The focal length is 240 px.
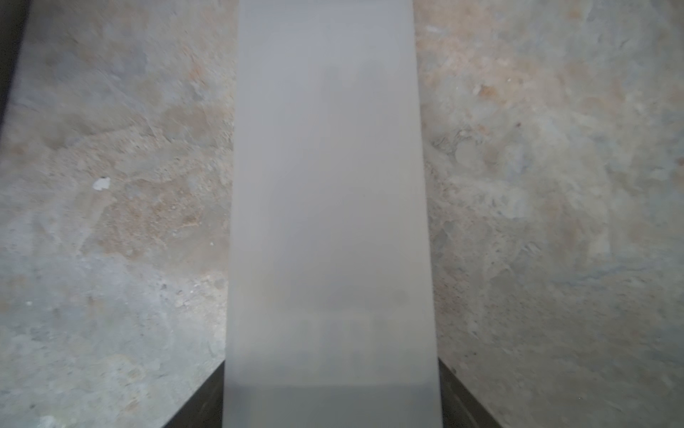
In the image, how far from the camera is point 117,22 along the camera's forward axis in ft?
0.466

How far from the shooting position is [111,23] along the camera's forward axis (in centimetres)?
14.2

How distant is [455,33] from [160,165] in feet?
0.568

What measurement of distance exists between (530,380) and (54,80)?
11.51 inches

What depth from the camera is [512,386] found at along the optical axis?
108 millimetres

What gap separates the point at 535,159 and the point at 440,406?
11.6 cm

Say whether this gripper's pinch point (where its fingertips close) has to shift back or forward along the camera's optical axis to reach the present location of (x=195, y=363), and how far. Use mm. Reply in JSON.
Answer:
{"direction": "forward", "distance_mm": 21}

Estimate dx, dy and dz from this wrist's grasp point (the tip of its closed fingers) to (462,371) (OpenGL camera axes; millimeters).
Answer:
(59, -12, -14)

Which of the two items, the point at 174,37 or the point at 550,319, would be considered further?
the point at 174,37

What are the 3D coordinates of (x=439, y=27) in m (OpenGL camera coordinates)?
(0.058, 0.100, -0.131)

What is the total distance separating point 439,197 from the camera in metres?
0.120

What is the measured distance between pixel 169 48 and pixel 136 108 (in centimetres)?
3.8

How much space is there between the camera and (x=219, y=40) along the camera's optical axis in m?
0.137

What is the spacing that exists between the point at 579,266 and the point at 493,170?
0.187 feet

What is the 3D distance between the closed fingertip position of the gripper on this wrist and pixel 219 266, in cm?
7.0

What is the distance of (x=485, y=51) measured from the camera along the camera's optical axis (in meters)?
0.128

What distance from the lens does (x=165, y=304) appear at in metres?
0.120

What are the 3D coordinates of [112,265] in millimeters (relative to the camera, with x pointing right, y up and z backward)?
(-114, -20, -124)

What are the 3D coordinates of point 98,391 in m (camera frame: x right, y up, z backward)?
(-0.115, -0.077, -0.117)

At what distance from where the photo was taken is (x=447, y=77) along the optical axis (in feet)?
0.417

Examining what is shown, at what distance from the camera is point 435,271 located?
115 millimetres

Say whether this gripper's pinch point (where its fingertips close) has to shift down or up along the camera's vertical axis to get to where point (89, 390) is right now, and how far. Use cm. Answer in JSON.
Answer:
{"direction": "down", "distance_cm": 2.6}

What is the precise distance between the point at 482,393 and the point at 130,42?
0.254m
